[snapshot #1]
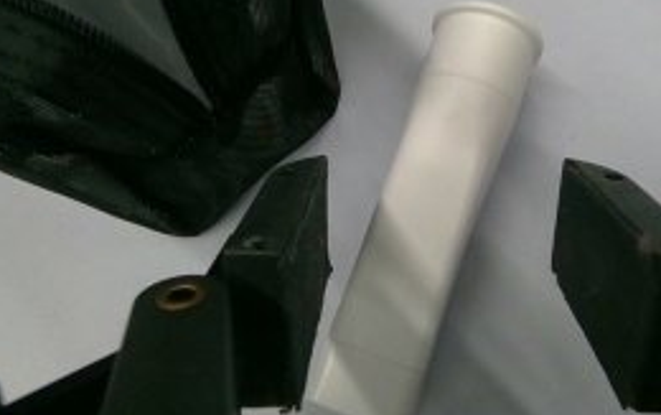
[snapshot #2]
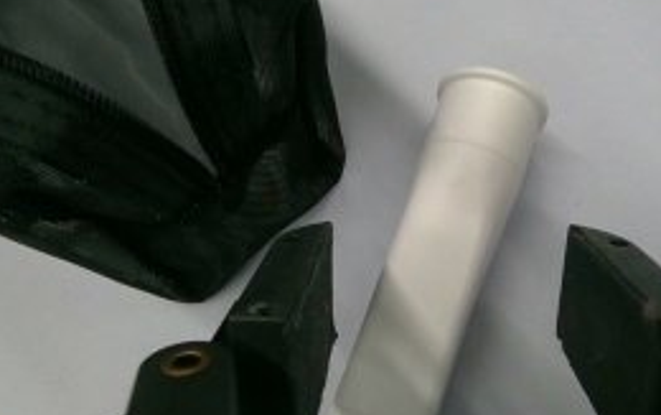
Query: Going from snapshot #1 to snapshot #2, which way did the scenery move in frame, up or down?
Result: down
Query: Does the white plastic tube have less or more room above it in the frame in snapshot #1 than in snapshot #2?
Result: less
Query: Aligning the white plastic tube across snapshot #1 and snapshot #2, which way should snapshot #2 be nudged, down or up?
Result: up
